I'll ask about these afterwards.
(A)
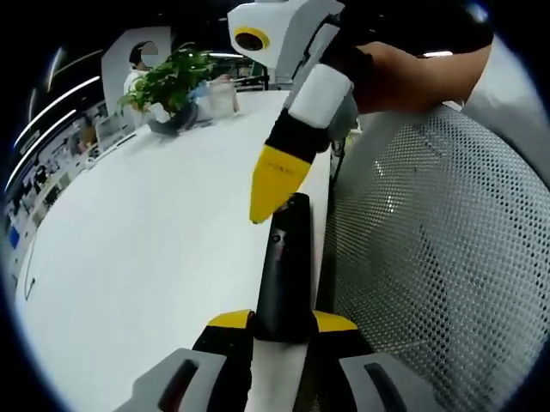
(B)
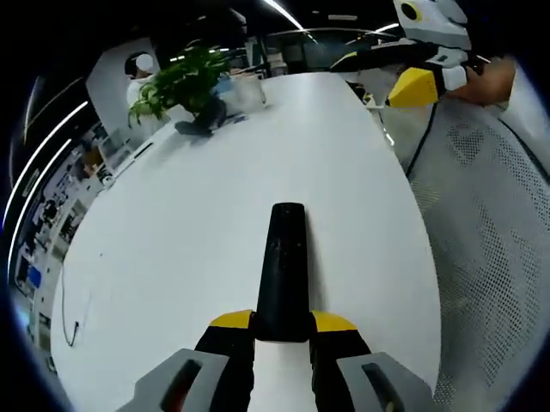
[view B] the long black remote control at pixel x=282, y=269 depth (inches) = 4.9
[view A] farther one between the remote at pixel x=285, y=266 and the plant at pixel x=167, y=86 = plant
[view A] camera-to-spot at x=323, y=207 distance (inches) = 7.8
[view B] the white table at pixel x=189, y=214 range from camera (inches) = 10.0
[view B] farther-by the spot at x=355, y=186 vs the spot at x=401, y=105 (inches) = 5.6
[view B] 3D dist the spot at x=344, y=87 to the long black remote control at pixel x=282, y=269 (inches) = 31.8
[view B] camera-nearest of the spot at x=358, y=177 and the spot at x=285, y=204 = spot at x=285, y=204
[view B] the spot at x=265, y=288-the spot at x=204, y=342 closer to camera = spot at x=204, y=342
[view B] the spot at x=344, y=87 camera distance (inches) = 23.4
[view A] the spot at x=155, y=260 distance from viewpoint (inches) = 5.9
